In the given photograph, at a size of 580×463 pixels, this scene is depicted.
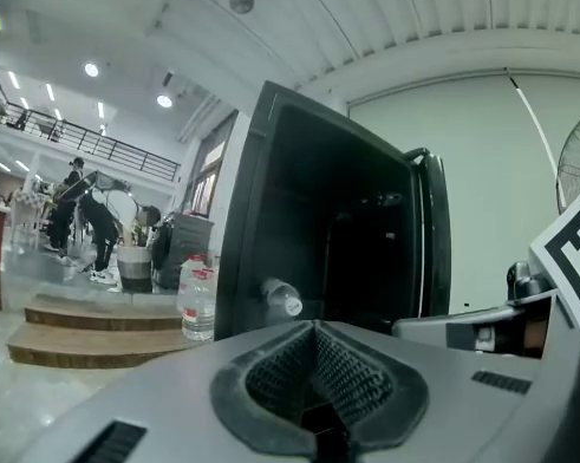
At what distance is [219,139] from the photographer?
4.95m

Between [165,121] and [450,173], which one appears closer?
[450,173]

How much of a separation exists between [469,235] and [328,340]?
146.0 cm

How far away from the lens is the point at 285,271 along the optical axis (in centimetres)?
56.1

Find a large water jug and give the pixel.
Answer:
(197,295)

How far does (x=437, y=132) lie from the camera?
1147mm

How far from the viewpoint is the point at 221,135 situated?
4931mm

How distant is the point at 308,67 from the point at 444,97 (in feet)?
5.36

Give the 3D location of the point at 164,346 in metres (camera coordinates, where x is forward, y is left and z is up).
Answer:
(1.042, 0.927, -0.818)

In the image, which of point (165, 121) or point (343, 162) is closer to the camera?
point (343, 162)

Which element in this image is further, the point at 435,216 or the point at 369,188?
the point at 369,188

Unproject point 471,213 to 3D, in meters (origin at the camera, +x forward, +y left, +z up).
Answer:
(0.897, -1.285, 0.139)

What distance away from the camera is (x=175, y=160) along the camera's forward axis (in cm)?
657.3

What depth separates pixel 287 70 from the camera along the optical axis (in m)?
1.89

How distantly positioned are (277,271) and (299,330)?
46.0 cm

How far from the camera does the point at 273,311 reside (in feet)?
1.20

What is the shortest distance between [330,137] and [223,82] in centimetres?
266.6

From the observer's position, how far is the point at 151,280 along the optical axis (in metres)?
1.68
